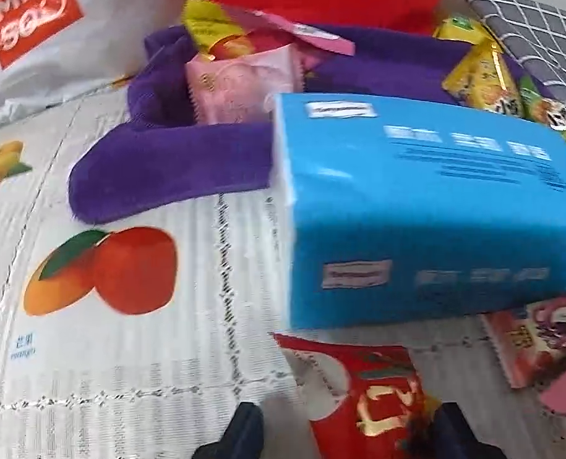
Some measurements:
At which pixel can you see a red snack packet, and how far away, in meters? [384, 435], 0.090 m
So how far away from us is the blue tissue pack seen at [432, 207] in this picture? 0.113 m or so.
